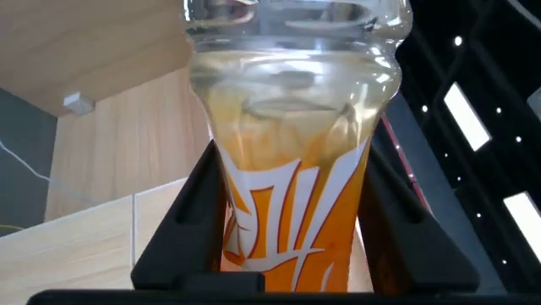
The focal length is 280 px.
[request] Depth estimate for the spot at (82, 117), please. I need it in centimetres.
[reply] 136.5 cm.
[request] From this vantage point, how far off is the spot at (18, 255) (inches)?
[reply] 17.4 in.
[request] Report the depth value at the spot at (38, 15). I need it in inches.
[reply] 35.9 in.
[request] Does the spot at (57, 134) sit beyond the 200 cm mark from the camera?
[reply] No.
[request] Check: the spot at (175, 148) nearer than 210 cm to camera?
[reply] Yes.
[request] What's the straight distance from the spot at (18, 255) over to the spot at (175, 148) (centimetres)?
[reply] 70.0 cm.
